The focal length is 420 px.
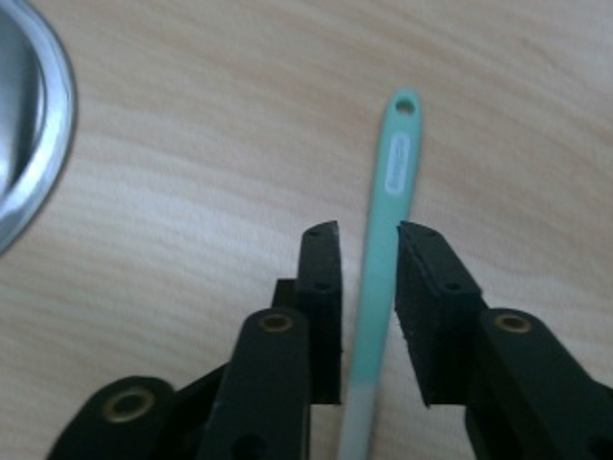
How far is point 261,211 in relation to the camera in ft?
0.502

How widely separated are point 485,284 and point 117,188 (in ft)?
0.451

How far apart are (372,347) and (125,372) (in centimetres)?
8.2

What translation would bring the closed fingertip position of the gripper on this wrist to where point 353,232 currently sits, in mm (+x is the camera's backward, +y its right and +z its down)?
(-39, 1, -5)

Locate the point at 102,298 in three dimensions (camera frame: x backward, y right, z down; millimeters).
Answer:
(-146, -69, 23)

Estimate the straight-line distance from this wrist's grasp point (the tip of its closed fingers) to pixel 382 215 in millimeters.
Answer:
40

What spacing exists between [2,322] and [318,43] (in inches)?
6.05

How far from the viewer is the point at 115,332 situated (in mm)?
143

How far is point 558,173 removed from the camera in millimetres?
155

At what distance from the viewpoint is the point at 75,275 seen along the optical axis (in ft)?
0.486

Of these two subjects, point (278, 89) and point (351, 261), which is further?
point (278, 89)

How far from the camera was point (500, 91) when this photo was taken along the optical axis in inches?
6.47

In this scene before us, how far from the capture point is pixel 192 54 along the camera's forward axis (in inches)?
6.71

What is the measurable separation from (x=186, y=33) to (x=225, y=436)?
0.548ft

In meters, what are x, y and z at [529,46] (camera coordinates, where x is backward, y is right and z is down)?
(-0.170, 0.095, -0.078)

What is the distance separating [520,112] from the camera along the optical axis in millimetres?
162

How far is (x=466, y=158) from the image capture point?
0.157 m

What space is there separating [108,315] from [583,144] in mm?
188

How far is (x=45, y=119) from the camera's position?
16.0 cm

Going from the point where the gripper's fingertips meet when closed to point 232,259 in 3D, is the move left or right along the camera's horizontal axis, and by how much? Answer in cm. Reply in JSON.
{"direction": "left", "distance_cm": 4.2}

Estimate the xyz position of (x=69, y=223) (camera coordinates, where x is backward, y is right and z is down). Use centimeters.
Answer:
(-15.3, -8.4, -0.2)

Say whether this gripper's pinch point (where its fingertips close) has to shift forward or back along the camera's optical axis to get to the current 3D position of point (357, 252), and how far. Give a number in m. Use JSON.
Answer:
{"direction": "forward", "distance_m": 0.036}

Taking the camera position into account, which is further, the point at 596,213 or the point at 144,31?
the point at 144,31

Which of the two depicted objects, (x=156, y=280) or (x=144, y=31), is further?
(x=144, y=31)

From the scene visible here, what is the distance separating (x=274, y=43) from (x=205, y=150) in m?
0.054
